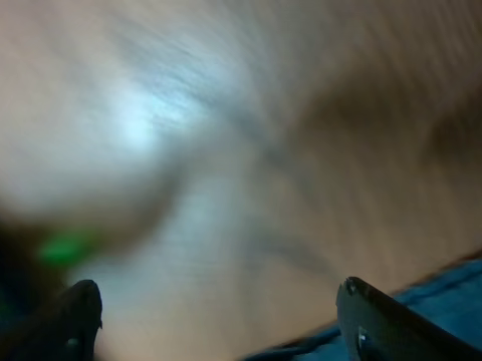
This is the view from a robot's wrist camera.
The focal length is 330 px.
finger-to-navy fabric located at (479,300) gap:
129 millimetres
